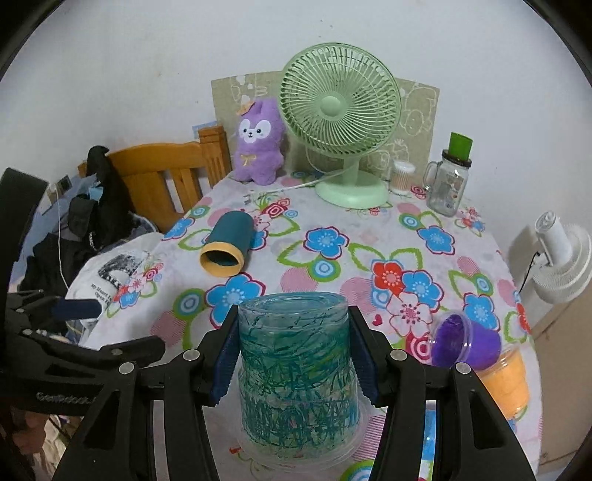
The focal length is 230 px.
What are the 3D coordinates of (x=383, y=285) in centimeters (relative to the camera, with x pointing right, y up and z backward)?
(12.9, -4.7, -30.9)

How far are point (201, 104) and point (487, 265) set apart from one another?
82.5cm

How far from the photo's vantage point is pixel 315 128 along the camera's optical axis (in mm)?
345

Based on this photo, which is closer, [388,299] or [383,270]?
[388,299]

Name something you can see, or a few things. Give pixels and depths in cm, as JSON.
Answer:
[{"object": "teal cup", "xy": [296, 370], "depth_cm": 8.1}]

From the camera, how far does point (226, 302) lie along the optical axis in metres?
0.30

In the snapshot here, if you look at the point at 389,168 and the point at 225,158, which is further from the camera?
the point at 225,158

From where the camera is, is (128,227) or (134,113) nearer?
(134,113)

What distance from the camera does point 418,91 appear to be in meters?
0.38

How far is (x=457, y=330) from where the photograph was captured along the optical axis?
0.21m

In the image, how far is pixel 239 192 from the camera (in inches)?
21.06

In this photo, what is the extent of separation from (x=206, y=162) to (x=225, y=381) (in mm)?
666

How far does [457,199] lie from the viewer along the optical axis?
15.59 inches

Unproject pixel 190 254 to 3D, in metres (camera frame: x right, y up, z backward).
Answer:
(-0.185, -0.001, -0.379)

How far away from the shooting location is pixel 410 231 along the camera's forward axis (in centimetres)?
39.9

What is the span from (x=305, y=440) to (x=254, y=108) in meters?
0.62

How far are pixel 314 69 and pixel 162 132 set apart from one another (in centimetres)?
61.2

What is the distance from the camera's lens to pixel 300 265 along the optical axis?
0.35 meters
